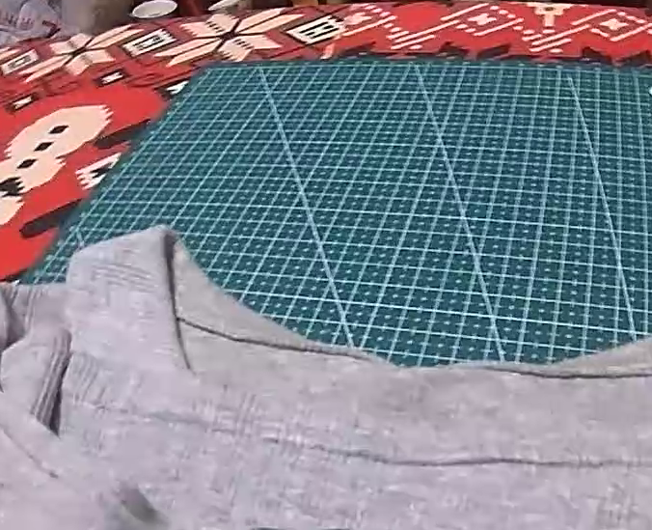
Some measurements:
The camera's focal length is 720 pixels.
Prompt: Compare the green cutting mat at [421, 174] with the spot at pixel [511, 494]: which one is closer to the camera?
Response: Going with the spot at pixel [511, 494].

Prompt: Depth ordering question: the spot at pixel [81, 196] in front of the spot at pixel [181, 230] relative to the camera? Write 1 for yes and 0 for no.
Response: 0

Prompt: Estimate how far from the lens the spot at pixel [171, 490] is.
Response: The camera is 7.2 in from the spot at pixel [171, 490].

